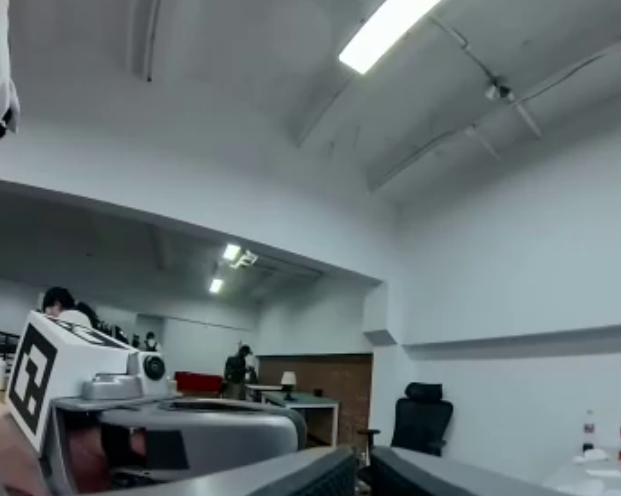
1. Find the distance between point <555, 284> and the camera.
approximately 1.35 metres
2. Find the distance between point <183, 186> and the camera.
approximately 2.15 metres
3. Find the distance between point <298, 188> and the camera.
approximately 2.61 metres
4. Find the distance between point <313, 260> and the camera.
approximately 2.49 metres
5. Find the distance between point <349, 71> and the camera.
approximately 2.15 metres
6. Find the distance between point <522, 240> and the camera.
approximately 1.67 metres
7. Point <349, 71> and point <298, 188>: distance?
approximately 1.08 metres
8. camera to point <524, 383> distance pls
approximately 1.38 metres
